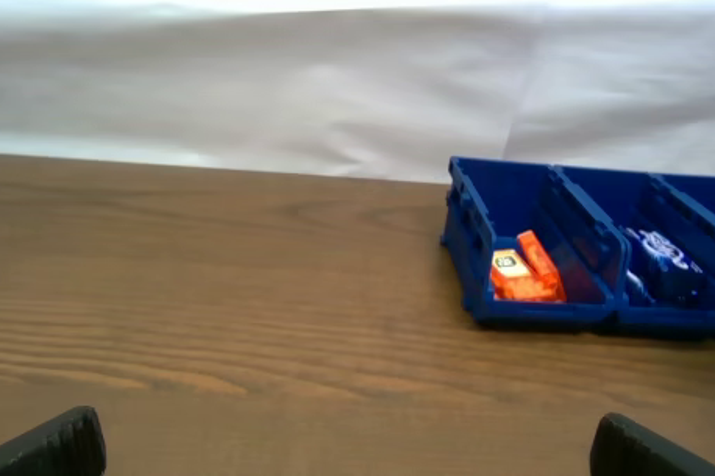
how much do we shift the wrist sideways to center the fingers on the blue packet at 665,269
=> right 24.3 cm
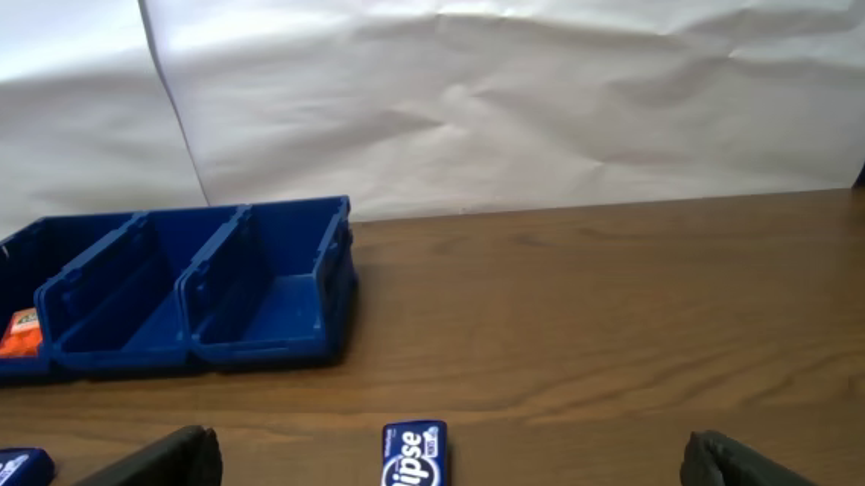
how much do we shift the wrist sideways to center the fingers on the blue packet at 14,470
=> left 25.6 cm
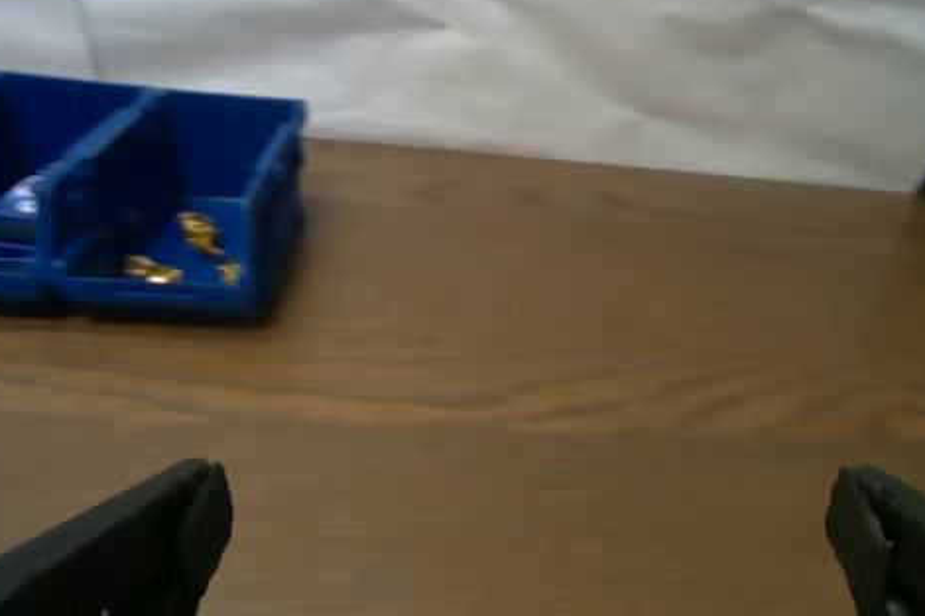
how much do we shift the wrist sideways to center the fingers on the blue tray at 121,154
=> left 24.8 cm
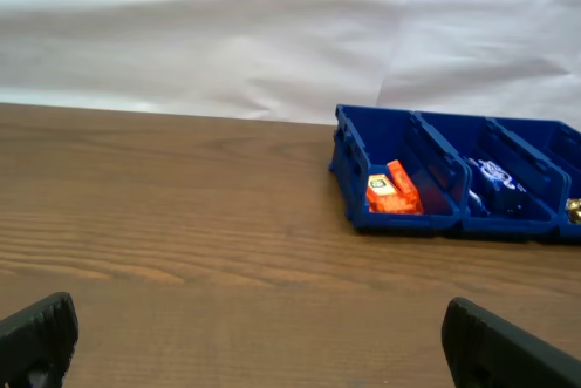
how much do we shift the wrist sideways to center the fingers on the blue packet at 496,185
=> right 24.3 cm
